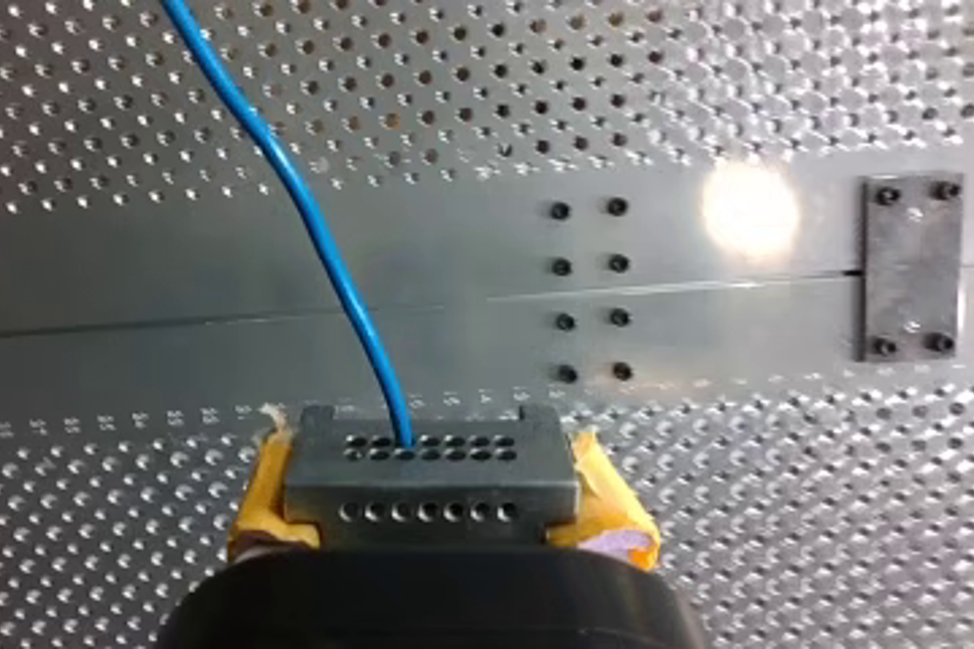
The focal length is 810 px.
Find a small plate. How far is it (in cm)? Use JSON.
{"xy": [913, 266], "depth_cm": 43.5}
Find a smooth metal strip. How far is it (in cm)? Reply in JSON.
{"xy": [112, 287], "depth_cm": 45.7}
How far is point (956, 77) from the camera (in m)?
0.420
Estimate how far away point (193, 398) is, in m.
0.468
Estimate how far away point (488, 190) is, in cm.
44.0
